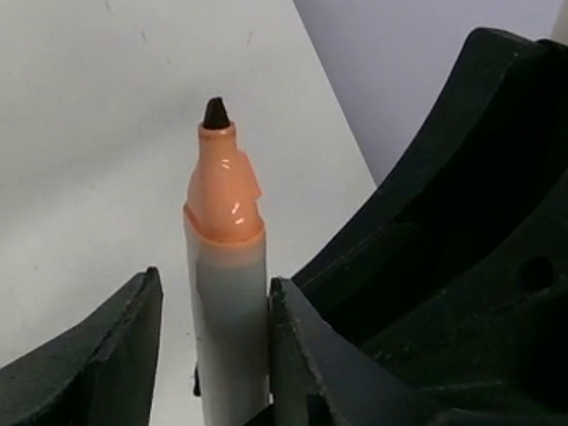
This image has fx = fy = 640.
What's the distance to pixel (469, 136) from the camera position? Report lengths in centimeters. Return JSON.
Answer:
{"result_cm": 16.3}
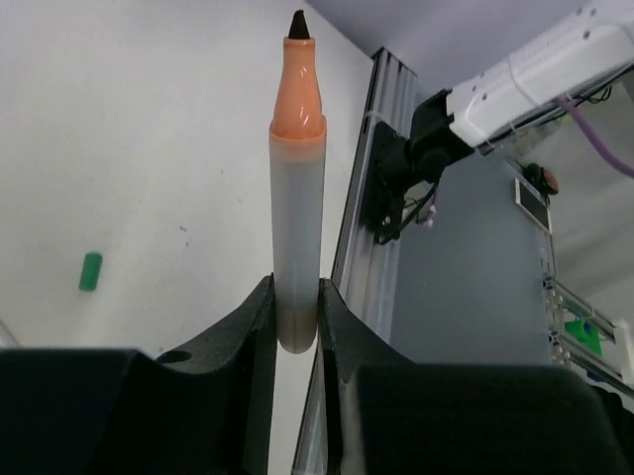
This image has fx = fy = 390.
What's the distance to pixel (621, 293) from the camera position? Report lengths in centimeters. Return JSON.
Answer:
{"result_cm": 144.8}
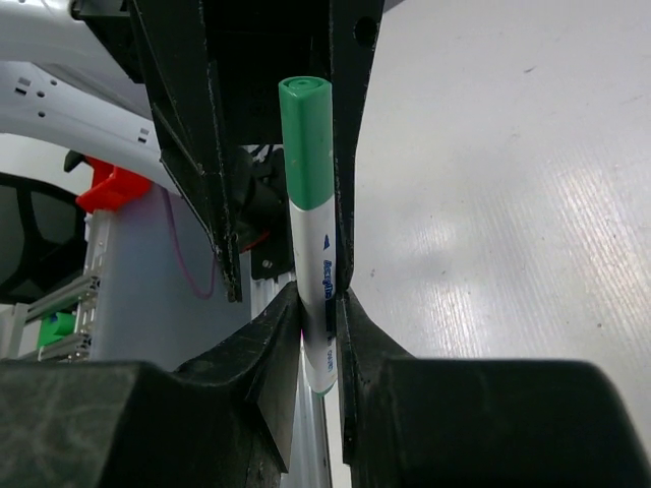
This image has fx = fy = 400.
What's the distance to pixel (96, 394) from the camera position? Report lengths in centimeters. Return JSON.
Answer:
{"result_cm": 3.3}
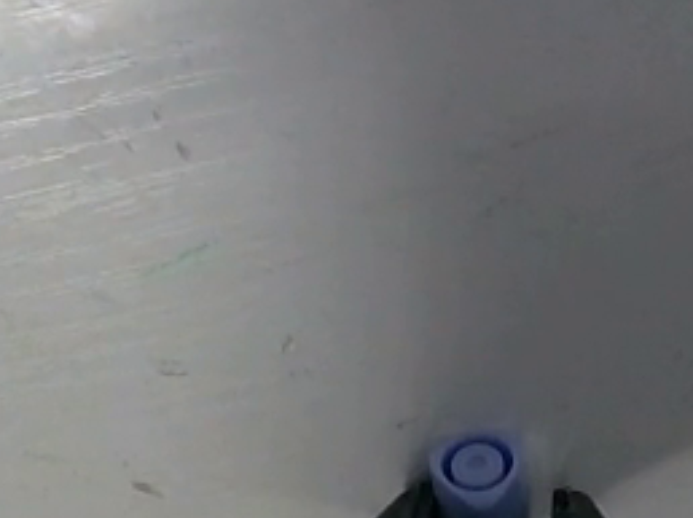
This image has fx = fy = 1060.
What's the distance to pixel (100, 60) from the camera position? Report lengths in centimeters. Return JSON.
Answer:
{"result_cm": 10.1}
